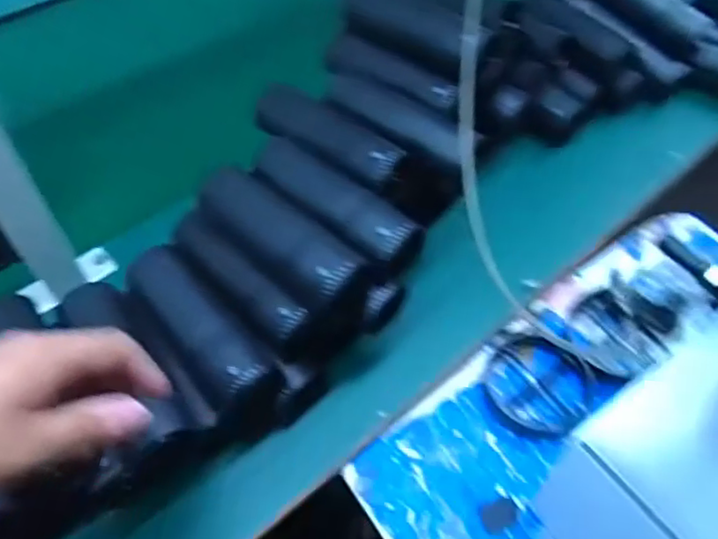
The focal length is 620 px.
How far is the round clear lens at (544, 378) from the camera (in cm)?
59.0
